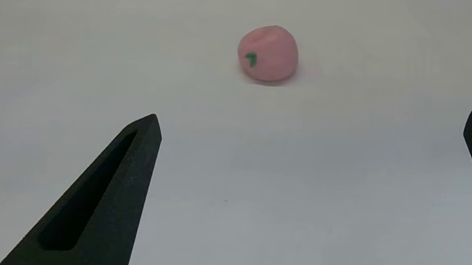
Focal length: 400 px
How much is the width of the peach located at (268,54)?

0.063 meters wide.

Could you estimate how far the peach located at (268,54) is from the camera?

Roughly 0.408 meters.

